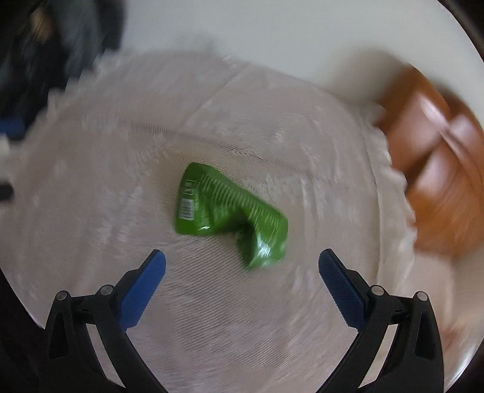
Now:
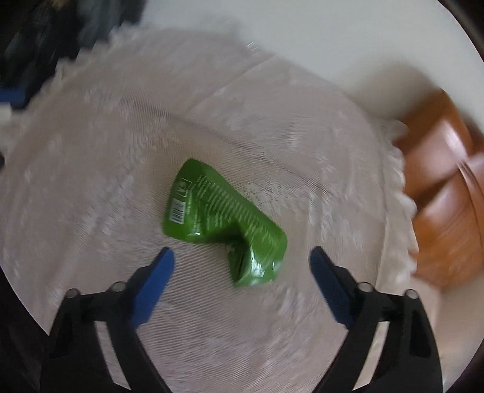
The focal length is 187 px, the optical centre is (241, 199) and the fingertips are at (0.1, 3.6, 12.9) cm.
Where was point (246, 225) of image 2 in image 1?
[248, 210]
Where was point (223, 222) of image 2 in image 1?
[228, 211]
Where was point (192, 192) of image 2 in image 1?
[198, 190]
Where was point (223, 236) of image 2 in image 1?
[230, 225]
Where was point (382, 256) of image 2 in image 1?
[380, 228]
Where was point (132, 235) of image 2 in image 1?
[146, 239]
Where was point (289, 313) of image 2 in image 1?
[302, 290]
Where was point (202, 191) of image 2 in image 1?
[207, 187]
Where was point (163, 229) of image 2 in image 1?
[175, 228]
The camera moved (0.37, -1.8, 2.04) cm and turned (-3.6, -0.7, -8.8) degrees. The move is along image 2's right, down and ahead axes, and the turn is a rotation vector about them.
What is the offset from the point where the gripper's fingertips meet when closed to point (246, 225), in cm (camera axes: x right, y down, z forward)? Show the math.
Same point in image 1: (248, 210)
Lens distortion: small
Corrected for the turn = (248, 210) rotated by (3.6, 0.7, 8.8) degrees = (249, 199)
Shift in y = 199 - 225 = -26 px
Pixels from centre = 199 - 199 = 0 px
Depth = (focal length * move down - pixels from centre * move ahead) / shift = (187 * (-1.8) - 0 * 2.04) / (-26) = (-336.6 - 0) / (-26) = -336.6 / (-26) = 12.9 cm
Right of the camera = (x - centre x) * depth / focal length = (246 - 241) * 12.9 / 187 = 0.3 cm
Down from the camera = (y - centre y) * depth / focal length = (225 - 199) * 12.9 / 187 = 1.8 cm
From the fingertips = (right, down, depth) - fingertips = (0.3, 1.8, 12.9) - (0.1, 3.6, 12.9) = (0.2, -1.8, 0.0) cm
Between the fingers? maybe
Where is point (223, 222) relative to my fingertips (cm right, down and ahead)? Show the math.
Same point in image 1: (228, 211)
Lens distortion: small
Corrected for the turn = (228, 211) rotated by (3.6, 0.7, 8.8) degrees = (230, 197)
Shift in y = 197 - 222 = -25 px
Pixels from centre = 197 - 199 = -2 px
Depth = (focal length * move down - pixels from centre * move ahead) / shift = (187 * (-1.8) - (-2) * 2.04) / (-25) = (-336.6 - (-4.08)) / (-25) = -332.52 / (-25) = 13.3 cm
Right of the camera = (x - centre x) * depth / focal length = (223 - 241) * 13.3 / 187 = -1.3 cm
Down from the camera = (y - centre y) * depth / focal length = (222 - 199) * 13.3 / 187 = 1.6 cm
From the fingertips = (right, down, depth) - fingertips = (-1.3, 1.6, 13.3) - (0.1, 3.6, 12.9) = (-1.4, -2.0, 0.4) cm
Between the fingers? maybe
